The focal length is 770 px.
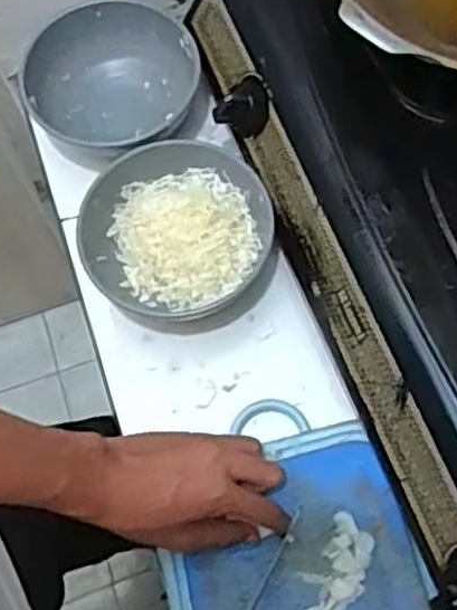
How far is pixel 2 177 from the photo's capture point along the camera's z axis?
3.517 ft

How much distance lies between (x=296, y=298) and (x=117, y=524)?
257mm

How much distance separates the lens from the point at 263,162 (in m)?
0.68

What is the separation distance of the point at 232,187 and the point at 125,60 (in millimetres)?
185

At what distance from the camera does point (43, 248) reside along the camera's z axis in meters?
1.32

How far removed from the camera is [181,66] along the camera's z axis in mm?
751

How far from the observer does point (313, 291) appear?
2.102ft

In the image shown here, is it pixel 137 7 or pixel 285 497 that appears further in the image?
pixel 137 7

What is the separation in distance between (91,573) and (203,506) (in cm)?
93.6

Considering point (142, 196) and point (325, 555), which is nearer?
point (325, 555)

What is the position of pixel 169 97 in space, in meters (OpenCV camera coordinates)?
(-0.059, -0.207, 0.761)

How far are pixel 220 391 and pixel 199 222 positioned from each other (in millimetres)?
146

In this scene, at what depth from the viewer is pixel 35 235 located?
125.8 centimetres

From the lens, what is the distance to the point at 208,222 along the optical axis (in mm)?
650

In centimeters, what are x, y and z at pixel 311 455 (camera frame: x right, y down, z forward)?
(6.8, 12.0, 63.5)

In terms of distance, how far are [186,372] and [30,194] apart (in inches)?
21.71

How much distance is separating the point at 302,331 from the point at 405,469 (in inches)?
6.14

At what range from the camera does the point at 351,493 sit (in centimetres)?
62.1

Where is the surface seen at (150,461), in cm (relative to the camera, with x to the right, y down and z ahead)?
(-5.2, 10.6, 55.2)

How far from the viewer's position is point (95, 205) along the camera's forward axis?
0.67m
